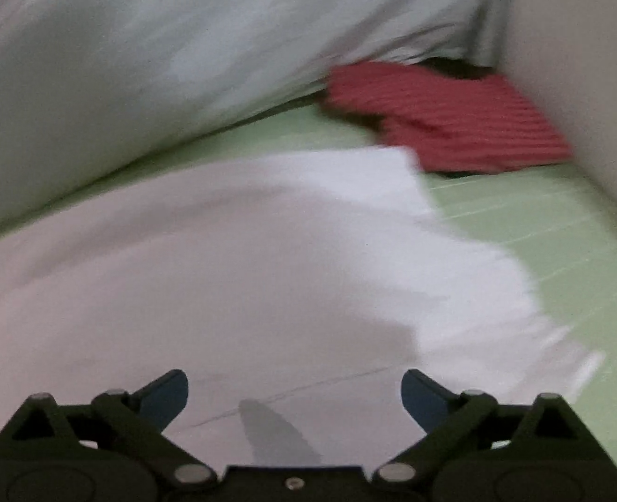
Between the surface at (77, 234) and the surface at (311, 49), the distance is 14 in.
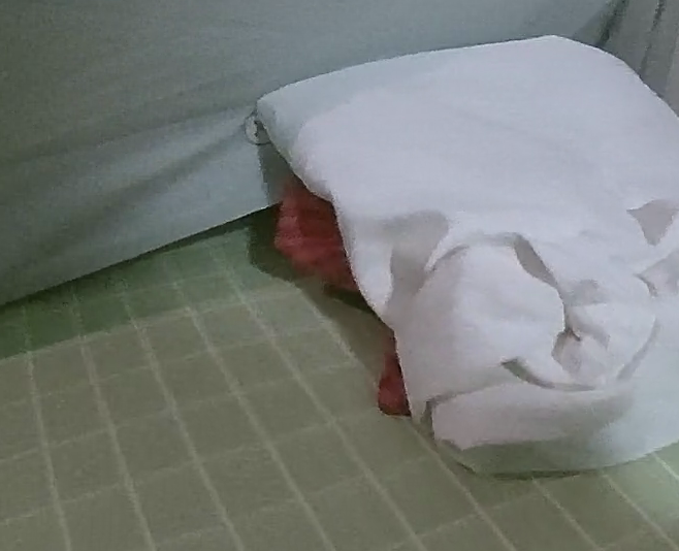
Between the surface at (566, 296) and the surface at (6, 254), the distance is 13 in.
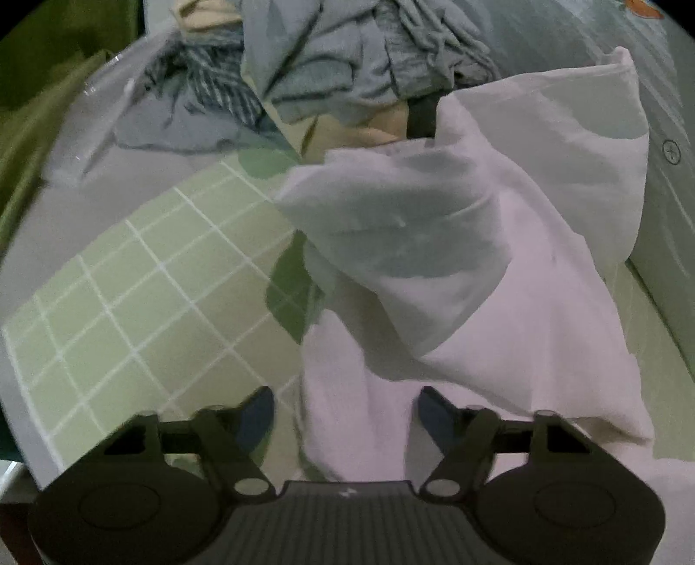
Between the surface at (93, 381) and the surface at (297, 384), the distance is 5 in.
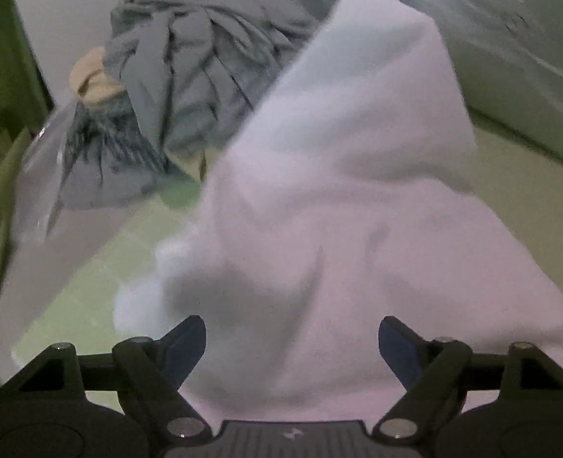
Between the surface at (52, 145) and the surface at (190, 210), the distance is 11 in.
